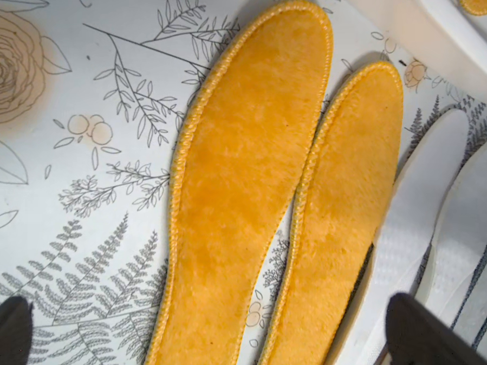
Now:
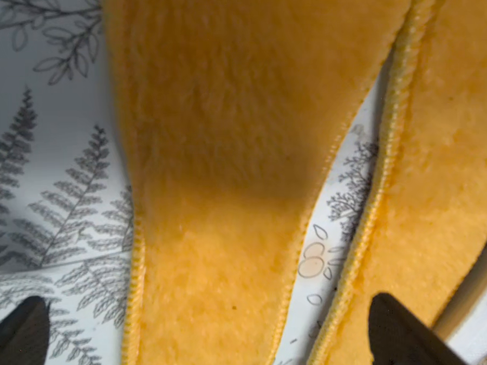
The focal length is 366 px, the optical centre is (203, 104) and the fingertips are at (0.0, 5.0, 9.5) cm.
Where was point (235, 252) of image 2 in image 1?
[216, 304]
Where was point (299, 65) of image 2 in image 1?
[253, 202]
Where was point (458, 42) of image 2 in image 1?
[323, 190]
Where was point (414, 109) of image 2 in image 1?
[306, 222]
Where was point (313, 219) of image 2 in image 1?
[256, 286]
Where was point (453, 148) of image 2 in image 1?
[326, 243]
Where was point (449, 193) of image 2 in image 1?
[326, 268]
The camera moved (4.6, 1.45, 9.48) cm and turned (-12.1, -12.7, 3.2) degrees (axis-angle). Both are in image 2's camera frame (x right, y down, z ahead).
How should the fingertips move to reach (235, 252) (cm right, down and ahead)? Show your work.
Match in image 1: (216, 304)
Lens distortion: small
Corrected for the turn = (216, 304) rotated by (12.1, 12.7, -3.2) degrees = (303, 214)
Parallax in x = 303 - 235 = 68 px
Pixels from centre = 303 - 203 = 100 px
Depth = (focal length × move right - pixels from centre × move ahead) / parallax = (366 × 4.6 - 100 × 9.48) / 68 = (1683.6 - 948) / 68 = 735.6 / 68 = 10.8 cm
Right of the camera ≈ 0.9 cm
Down from the camera ≈ 4.1 cm
Offset = (right, down, depth) - fingertips = (0.9, 4.1, 10.8) - (0.0, 5.0, 9.5) = (0.9, -0.9, 1.3) cm
Would the fingertips close on that exact spot? no
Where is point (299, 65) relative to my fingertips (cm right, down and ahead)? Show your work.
Match in image 1: (253, 202)
Lens distortion: small, but non-square pixels can throw off triangulation
Estimated depth ≈ 9.2 cm
Right of the camera = (x - centre x) × depth / focal length = (299 - 203) × 9.2 / 366 = 2.4 cm
Down from the camera = (y - centre y) × depth / focal length = (65 - 104) × 9.2 / 366 = -1.0 cm
Offset = (right, down, depth) - fingertips = (2.4, -1.0, 9.2) - (0.0, 5.0, 9.5) = (2.4, -6.0, -0.3) cm
Would the fingertips close on that exact spot? no
